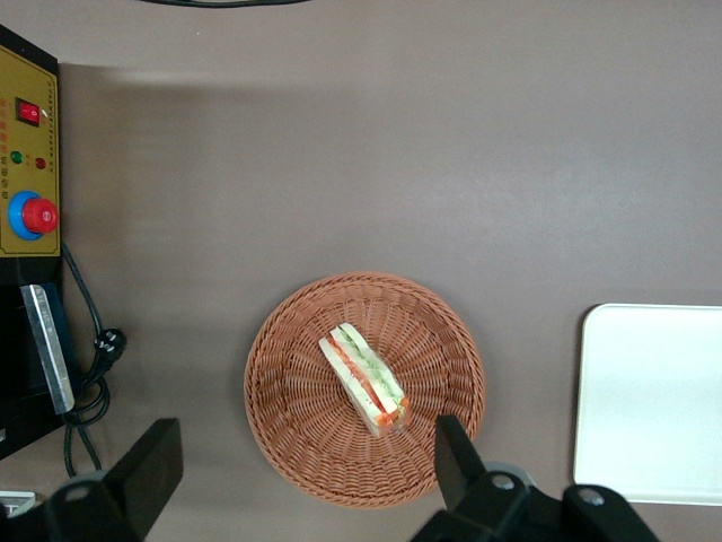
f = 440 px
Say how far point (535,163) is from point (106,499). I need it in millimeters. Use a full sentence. The segment joining point (535,163) and point (106,499) has a length of 572 mm.
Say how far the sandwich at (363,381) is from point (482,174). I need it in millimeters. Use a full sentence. The segment joining the sandwich at (363,381) and point (482,174) has a length of 301 mm.
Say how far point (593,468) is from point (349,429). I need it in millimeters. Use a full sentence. The segment joining point (593,468) and point (349,429) has a length of 332 mm.
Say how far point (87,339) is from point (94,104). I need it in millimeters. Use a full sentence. The segment joining point (87,339) and point (94,104) has a length of 313 mm.
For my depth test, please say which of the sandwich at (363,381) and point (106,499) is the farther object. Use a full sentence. Comparing the sandwich at (363,381) with point (106,499), the object at greater depth is the sandwich at (363,381).
